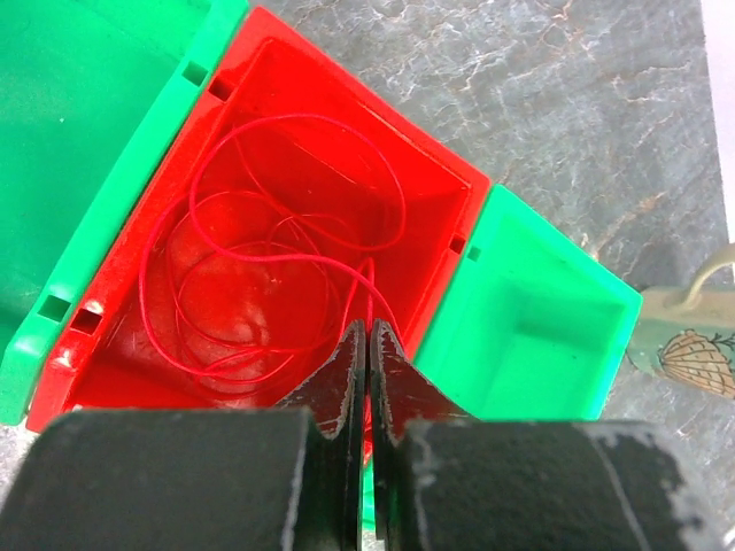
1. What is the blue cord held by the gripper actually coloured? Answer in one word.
Red
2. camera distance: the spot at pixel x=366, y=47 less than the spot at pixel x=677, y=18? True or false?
True
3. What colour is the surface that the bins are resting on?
The surface is grey.
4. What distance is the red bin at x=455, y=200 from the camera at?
About 8in
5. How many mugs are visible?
There is one mug visible.
